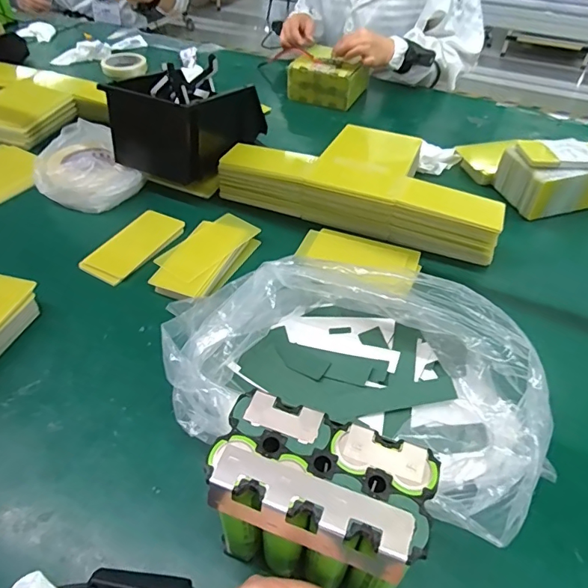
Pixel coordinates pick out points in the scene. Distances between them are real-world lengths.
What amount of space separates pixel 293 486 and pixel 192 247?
0.405 m

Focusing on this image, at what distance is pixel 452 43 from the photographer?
3.219 ft

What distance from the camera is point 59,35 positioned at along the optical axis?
49.38 inches

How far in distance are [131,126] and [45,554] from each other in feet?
1.914

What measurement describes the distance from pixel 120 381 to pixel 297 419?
26.1cm

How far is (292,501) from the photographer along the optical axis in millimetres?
265

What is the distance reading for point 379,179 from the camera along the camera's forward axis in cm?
66.4

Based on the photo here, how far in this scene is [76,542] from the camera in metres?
0.370

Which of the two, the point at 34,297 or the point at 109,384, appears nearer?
the point at 109,384

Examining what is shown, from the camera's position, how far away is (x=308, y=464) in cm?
28.1

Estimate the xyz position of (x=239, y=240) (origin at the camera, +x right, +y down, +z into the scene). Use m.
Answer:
(-0.074, -0.073, 0.623)

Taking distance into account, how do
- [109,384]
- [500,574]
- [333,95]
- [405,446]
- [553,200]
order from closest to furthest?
[405,446]
[500,574]
[109,384]
[553,200]
[333,95]

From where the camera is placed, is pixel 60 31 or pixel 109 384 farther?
pixel 60 31

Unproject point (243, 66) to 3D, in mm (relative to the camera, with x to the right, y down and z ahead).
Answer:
(-124, -559, 1118)

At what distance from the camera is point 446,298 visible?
1.315 feet

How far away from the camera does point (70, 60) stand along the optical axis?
1.092 metres

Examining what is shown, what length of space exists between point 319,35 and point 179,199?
666mm

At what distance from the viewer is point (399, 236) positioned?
0.651m

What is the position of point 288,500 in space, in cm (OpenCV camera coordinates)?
(-0.3, 12.1, 26.5)

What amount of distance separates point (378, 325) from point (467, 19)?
0.827 metres

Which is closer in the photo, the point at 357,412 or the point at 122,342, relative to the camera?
the point at 357,412

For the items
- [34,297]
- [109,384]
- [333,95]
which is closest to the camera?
[109,384]

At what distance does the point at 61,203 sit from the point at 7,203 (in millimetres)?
100
